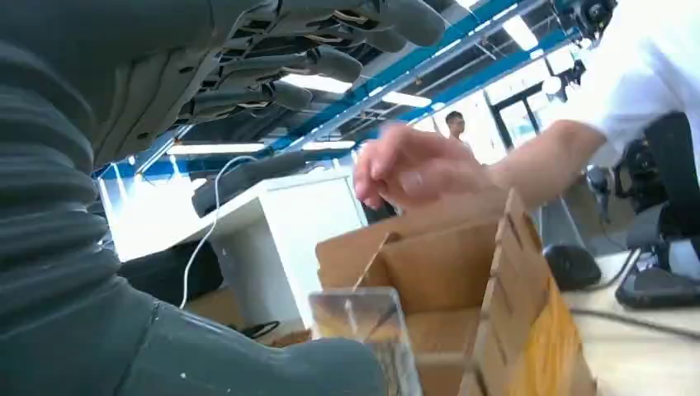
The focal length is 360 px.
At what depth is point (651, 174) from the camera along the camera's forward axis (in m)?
1.423

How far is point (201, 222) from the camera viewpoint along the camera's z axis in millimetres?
644

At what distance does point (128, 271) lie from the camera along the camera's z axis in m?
0.668

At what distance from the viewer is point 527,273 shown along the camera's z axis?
182 mm

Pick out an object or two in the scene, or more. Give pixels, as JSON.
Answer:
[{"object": "box", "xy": [462, 273]}]
